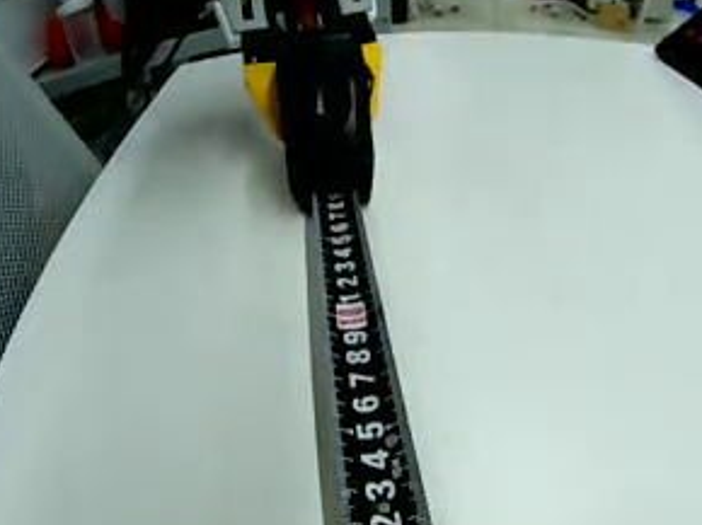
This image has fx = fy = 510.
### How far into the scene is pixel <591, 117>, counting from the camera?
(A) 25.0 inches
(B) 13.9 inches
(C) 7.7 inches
(B) 13.9 inches

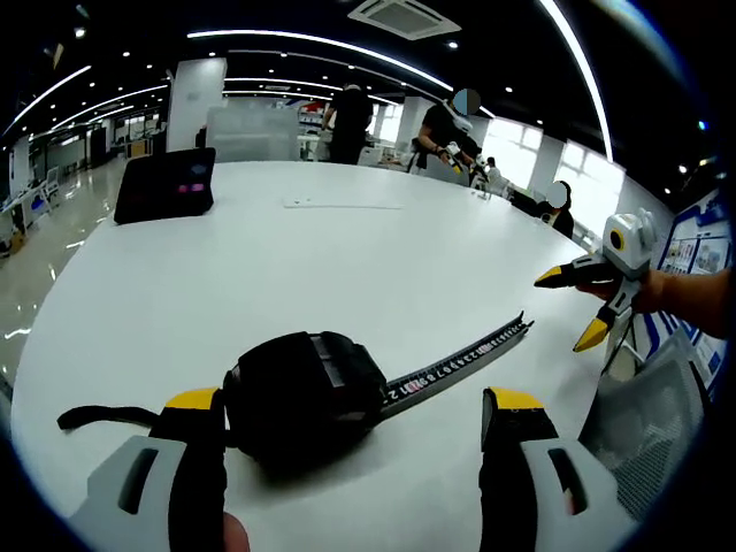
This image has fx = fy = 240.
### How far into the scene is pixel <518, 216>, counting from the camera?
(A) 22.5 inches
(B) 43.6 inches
(B) 43.6 inches

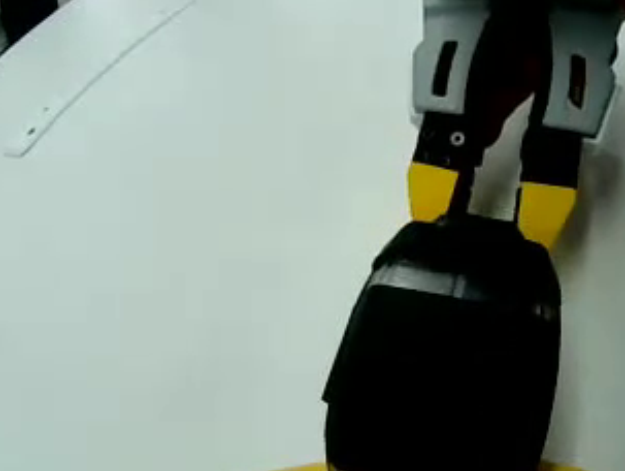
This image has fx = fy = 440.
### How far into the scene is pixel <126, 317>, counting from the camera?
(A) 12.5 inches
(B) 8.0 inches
(B) 8.0 inches

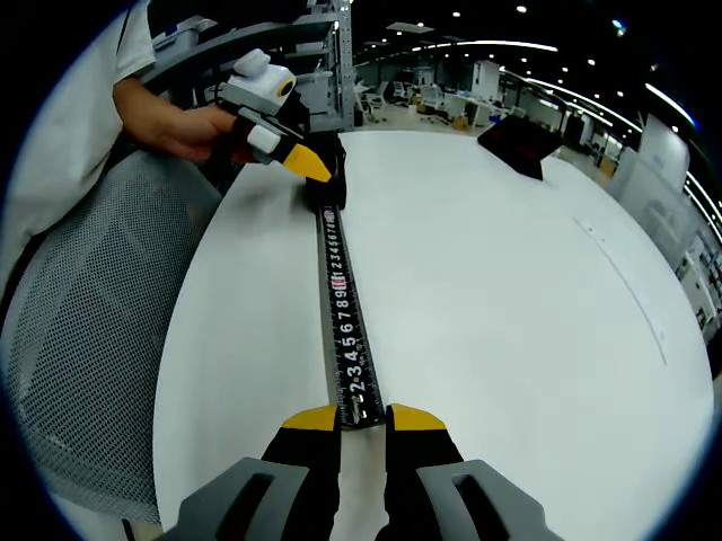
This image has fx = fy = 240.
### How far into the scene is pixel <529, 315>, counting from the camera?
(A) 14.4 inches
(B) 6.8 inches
(B) 6.8 inches

